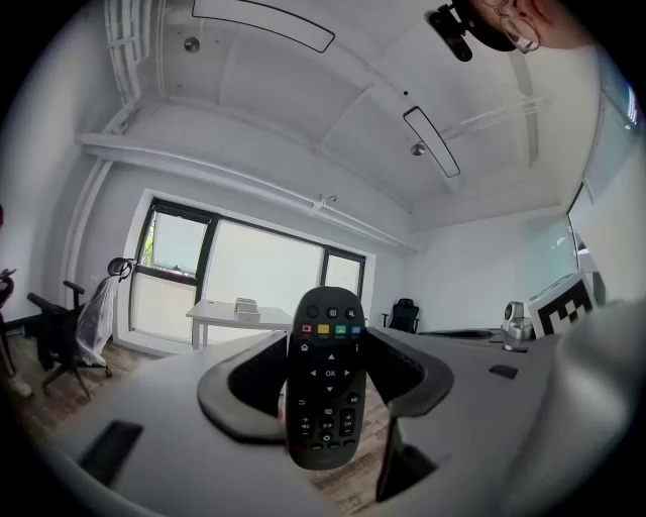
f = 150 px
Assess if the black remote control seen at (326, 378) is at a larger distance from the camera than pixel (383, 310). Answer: No
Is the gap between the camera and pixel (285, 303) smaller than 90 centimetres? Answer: No
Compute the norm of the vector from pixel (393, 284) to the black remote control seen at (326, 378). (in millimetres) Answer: 3141 millimetres
